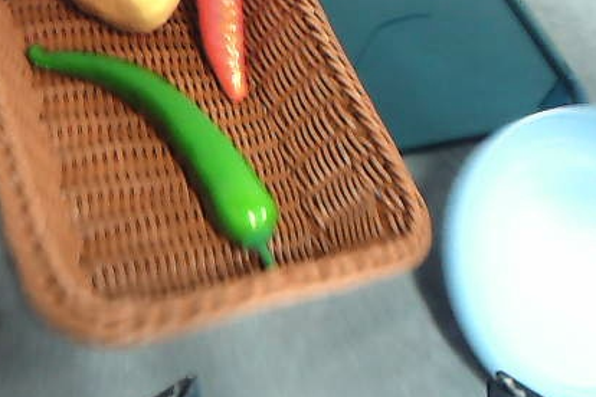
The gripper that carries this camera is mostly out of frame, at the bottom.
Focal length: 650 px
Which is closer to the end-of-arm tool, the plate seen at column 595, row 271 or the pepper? the pepper
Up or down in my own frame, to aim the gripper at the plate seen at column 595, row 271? down
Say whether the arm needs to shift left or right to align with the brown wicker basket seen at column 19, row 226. left
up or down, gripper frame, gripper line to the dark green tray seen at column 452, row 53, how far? up by 2 inches
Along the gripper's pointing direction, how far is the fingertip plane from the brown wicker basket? 5 inches
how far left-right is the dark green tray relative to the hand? right by 3 inches
